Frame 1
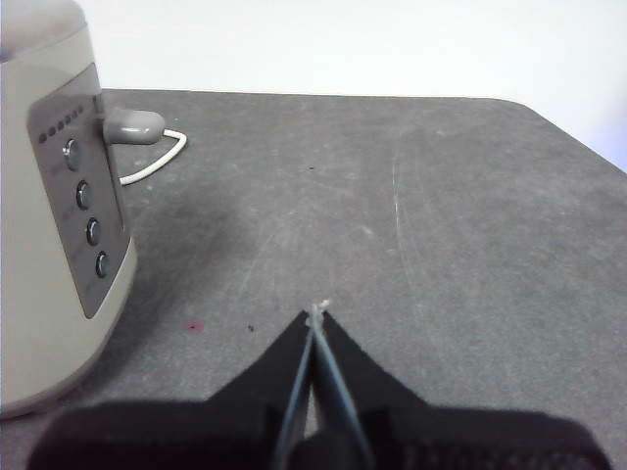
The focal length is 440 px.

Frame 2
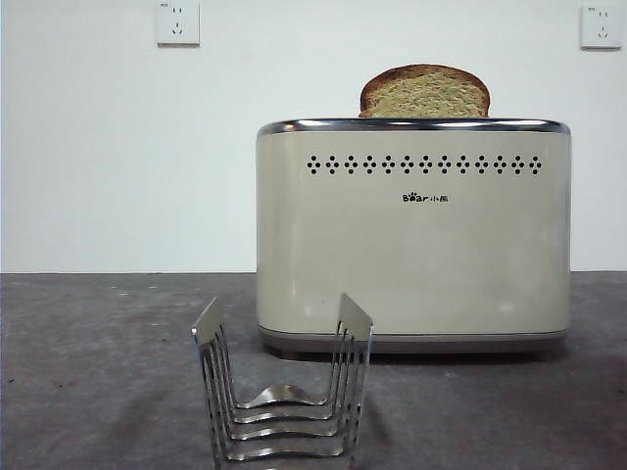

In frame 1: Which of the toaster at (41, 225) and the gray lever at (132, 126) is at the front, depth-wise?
Looks like the toaster.
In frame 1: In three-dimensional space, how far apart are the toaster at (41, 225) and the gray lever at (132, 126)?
Looks like 6.9 cm.
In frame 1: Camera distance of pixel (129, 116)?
The camera is 22.3 cm from pixel (129, 116).
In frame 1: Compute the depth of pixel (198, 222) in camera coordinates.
Depth: 38.7 cm.
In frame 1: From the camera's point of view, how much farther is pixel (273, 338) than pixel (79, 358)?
By about 6.1 cm.
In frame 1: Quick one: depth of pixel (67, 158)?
That's 19.6 cm.
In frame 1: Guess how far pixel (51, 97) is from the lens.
Approximately 18.2 cm.
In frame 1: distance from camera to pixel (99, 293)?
I'd estimate 22.9 cm.
